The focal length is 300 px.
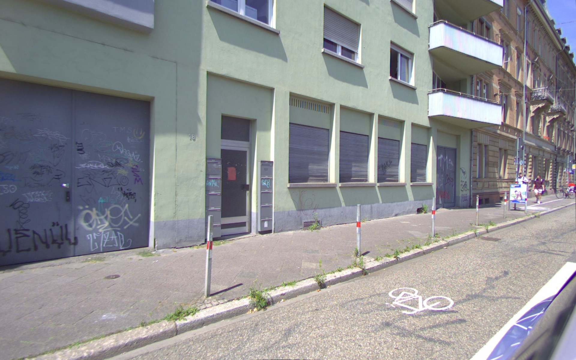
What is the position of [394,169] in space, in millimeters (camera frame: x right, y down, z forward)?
(4208, -256, 11328)

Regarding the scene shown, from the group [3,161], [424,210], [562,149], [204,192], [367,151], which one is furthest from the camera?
[562,149]

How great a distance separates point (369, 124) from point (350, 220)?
330cm

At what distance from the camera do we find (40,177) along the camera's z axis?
4.78 meters

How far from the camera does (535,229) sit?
30.4 feet

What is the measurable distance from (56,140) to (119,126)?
979 mm

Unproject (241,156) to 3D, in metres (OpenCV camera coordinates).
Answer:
(-1.05, -0.48, 7.25)

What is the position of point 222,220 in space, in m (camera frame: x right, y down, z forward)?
(-1.43, 0.99, 6.89)

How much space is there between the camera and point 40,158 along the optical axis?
4.80 metres

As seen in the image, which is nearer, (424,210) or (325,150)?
(325,150)

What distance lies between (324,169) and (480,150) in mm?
12885

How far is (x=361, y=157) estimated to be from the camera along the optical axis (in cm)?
1006

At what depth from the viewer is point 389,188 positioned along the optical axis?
10749 millimetres

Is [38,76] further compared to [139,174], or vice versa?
[139,174]

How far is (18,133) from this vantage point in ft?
15.1

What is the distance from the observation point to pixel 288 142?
302 inches

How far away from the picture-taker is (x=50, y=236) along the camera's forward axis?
485 cm

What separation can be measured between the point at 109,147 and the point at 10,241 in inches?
77.7

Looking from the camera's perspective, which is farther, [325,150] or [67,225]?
[325,150]

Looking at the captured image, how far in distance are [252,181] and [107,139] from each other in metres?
3.23

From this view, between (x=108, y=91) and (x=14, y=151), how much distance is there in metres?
1.67

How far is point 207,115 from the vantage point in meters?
6.40

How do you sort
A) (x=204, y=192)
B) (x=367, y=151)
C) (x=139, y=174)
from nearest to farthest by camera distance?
(x=139, y=174)
(x=204, y=192)
(x=367, y=151)
